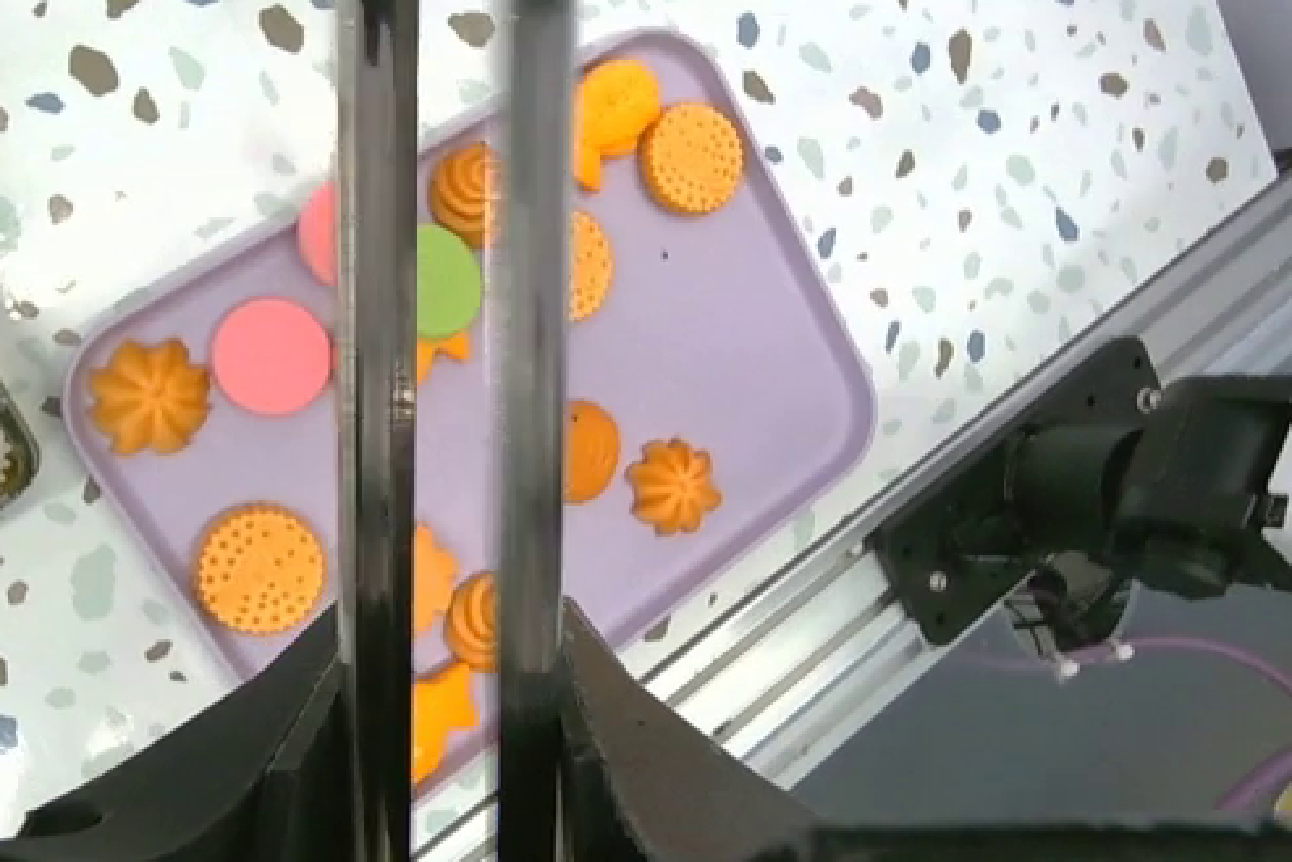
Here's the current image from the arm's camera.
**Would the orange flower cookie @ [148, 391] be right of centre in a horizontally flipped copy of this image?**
Yes

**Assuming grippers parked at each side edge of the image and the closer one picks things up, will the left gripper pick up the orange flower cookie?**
Yes

